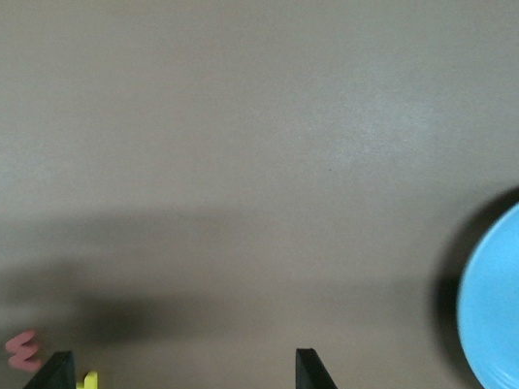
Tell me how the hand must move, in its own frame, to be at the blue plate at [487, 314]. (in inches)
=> 8.9 in to the right; 1.1 in down; 4.7 in forward
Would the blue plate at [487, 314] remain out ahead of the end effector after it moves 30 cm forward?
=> no
